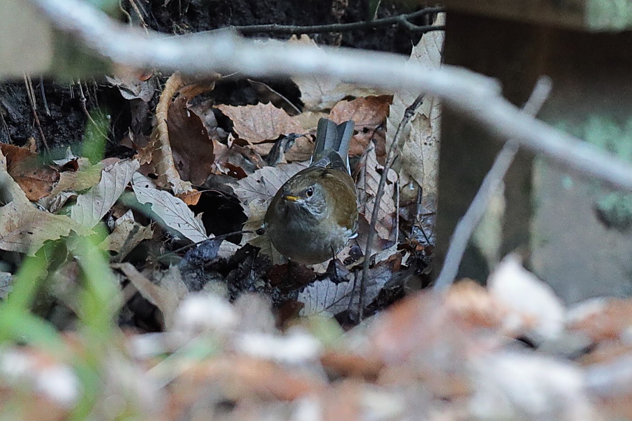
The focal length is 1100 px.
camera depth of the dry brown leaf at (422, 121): 41.3 inches
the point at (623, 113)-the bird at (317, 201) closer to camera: the point at (623, 113)
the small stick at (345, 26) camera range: 44.4 inches
